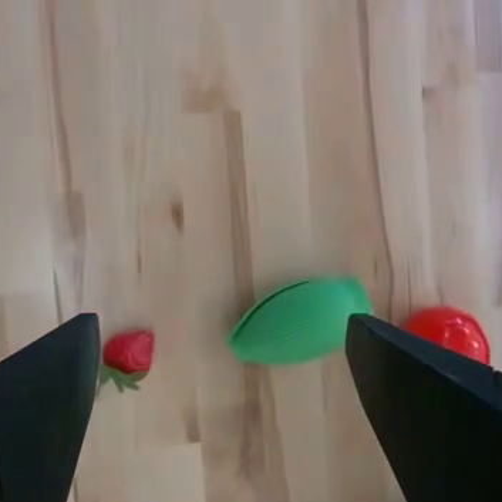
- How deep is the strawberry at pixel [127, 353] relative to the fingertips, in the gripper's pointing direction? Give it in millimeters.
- That'd be 145 mm.
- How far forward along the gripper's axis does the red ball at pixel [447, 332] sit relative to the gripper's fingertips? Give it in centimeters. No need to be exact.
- Something like 16 cm.
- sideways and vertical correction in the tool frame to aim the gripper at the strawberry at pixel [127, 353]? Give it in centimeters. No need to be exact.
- It's 5 cm left and 10 cm down in the gripper's frame.
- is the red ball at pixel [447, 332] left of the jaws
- No.
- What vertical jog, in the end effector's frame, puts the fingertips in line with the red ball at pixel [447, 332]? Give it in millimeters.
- In the tool frame, the vertical correction needed to align with the red ball at pixel [447, 332] is 95 mm down.
